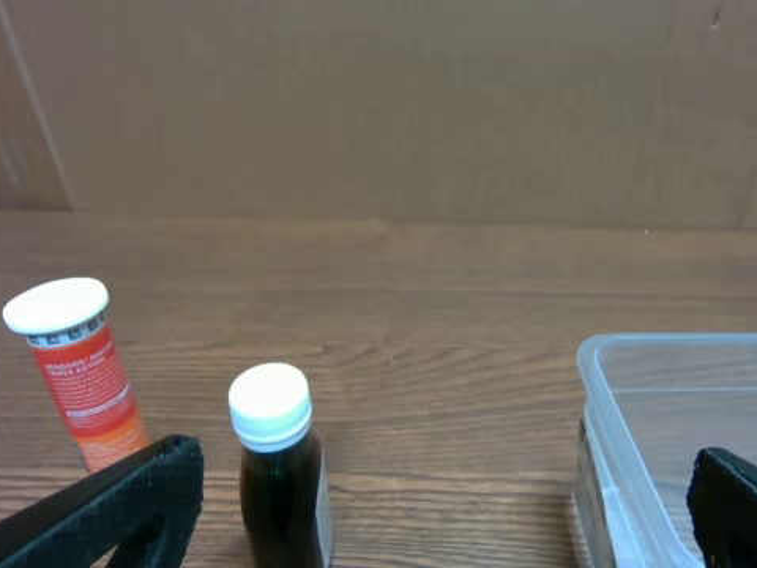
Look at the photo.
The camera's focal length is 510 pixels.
> Along the direction of approach, how far does the white cap located at [55, 306] lie ahead of the tips? Answer in cm.
10.4 centimetres
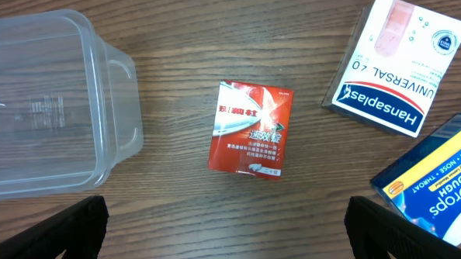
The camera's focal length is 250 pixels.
> Along the direction of approach, how far does the container located at [60, 122] lie ahead of the tips? Answer in cm.
18.8 centimetres
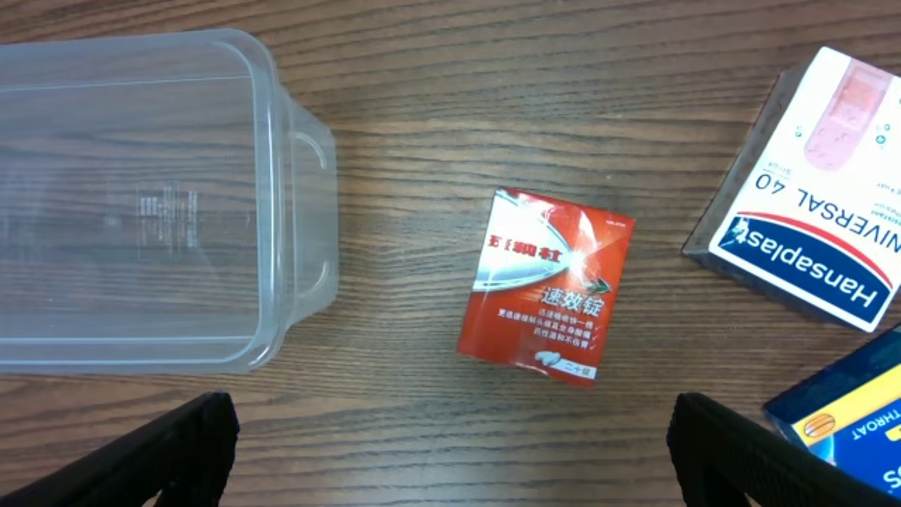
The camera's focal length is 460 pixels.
> Along the direction of approach, how far does the red packet located at [545, 288] lie ahead of the tips? Answer in cm.
12.7 centimetres
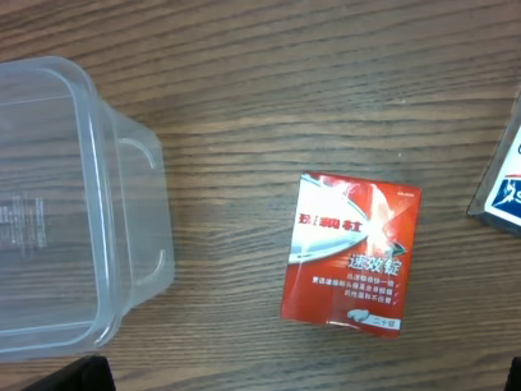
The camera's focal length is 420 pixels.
> Along the direction of approach, how far does the container located at [35, 240] lie ahead of the tips? Answer in cm.
18.8 centimetres
